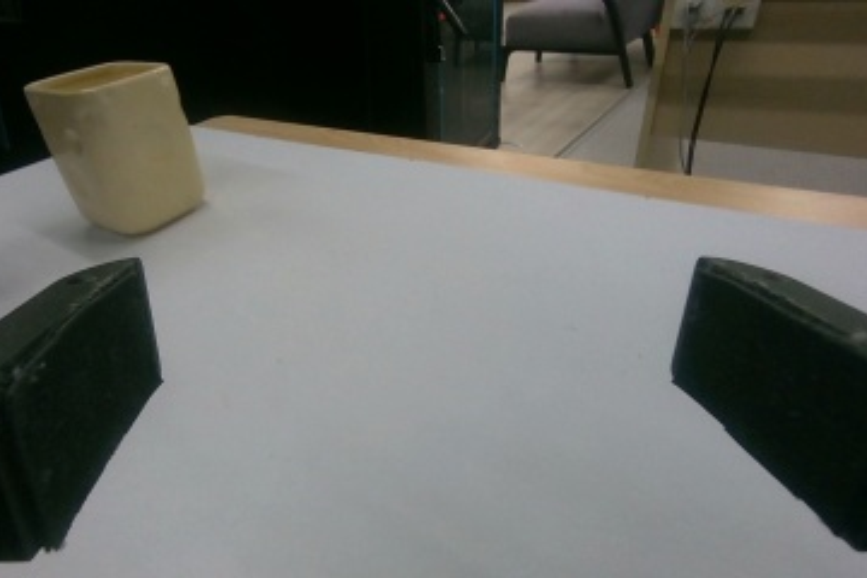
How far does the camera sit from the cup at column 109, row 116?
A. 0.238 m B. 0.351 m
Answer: B
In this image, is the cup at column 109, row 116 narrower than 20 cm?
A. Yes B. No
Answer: A
